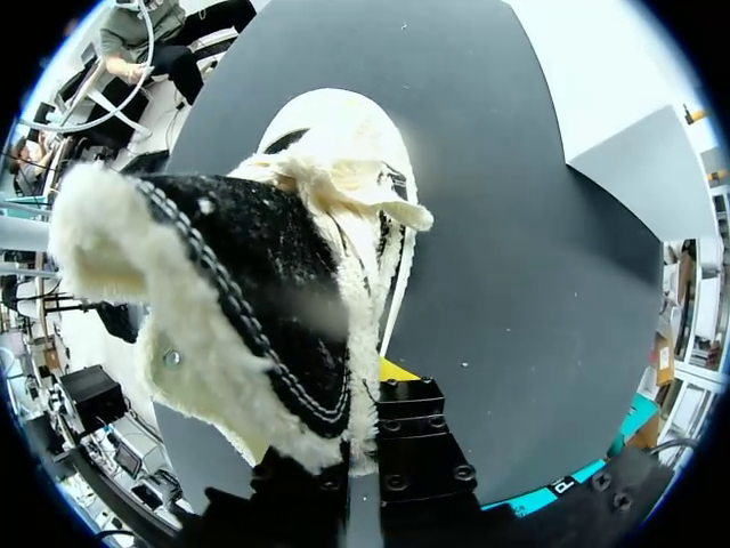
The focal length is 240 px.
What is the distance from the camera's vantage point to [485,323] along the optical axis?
0.504ft

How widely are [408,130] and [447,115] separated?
0.124 ft

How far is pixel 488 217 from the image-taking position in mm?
154

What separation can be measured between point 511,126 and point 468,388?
21.9 centimetres

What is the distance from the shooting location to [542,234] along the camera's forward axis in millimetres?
153

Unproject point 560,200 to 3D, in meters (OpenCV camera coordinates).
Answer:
(0.168, -0.062, 0.152)

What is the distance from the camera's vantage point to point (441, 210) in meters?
0.154

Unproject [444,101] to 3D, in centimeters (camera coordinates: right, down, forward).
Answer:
(6.3, -13.9, 15.4)

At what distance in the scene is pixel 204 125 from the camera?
6.14 inches

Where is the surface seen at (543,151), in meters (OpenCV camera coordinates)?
(0.158, -0.108, 0.152)

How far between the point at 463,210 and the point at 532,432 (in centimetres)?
21.7

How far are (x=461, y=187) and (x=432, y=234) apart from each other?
0.041 m

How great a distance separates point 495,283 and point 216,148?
9.69 inches

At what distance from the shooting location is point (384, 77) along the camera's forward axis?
0.154 meters

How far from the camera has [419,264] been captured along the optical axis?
0.154 meters

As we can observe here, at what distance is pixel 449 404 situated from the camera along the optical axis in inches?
6.06

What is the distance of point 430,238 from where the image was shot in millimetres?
154

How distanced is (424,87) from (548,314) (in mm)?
212
